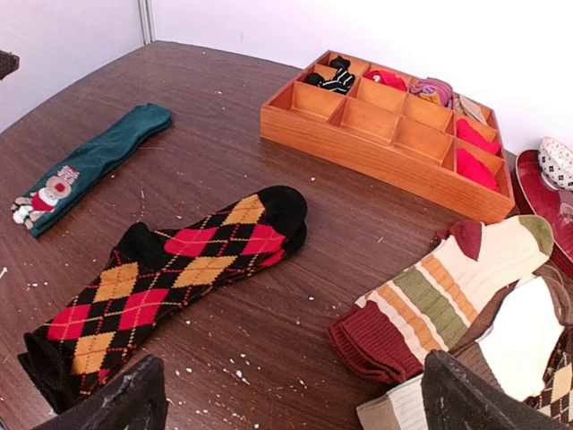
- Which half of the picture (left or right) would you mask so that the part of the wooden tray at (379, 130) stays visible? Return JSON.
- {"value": "left"}
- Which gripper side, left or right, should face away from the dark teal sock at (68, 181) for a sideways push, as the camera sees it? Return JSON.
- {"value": "right"}
